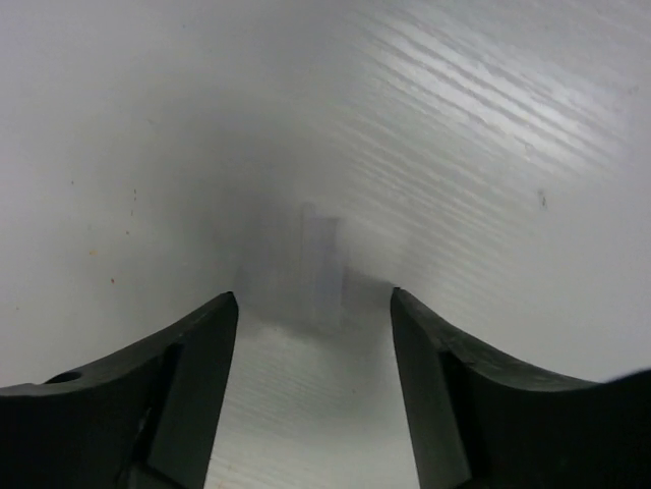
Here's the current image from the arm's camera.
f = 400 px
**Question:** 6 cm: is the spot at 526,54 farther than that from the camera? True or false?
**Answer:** true

